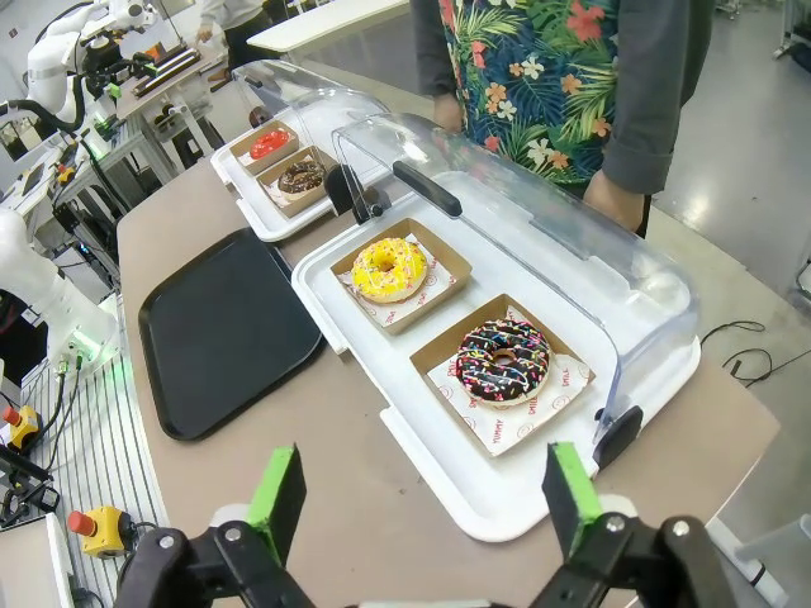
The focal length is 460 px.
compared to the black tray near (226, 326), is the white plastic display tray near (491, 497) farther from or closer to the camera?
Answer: closer
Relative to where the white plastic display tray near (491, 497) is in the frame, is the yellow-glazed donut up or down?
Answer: up
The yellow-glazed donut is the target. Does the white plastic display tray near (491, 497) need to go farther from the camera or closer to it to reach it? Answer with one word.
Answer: farther
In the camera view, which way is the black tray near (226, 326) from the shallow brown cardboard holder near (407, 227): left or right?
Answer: left
